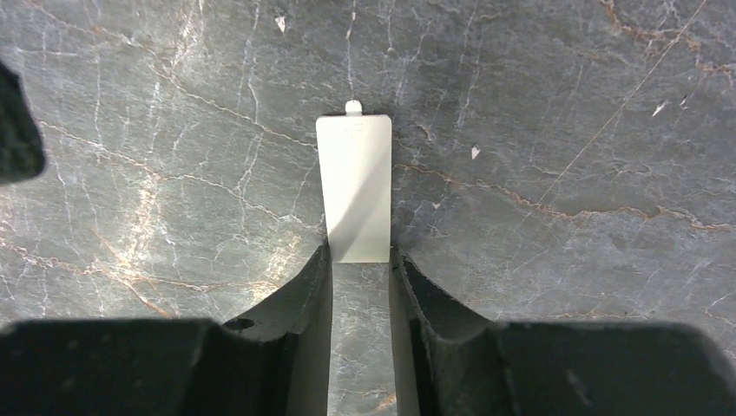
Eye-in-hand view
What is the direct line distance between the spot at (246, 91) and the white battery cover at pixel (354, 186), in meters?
0.046
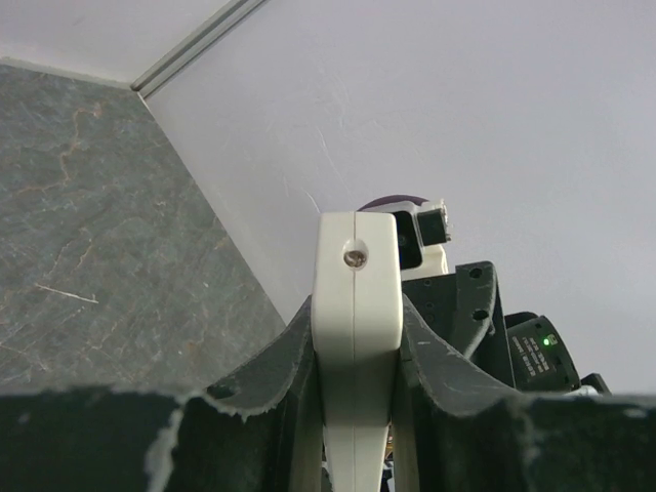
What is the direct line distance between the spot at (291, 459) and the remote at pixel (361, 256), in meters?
0.051
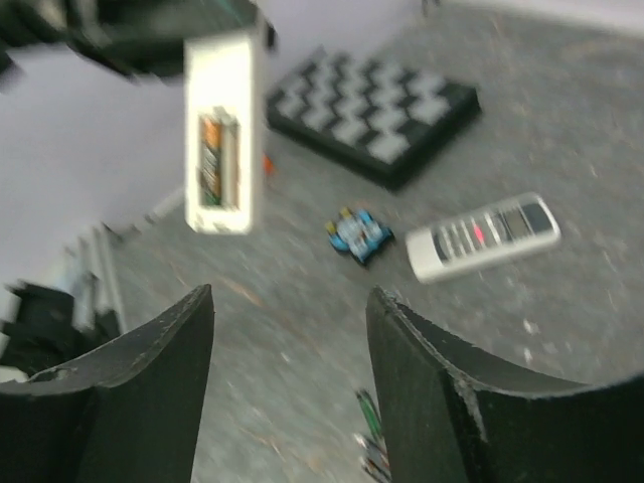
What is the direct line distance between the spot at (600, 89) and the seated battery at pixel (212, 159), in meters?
0.476
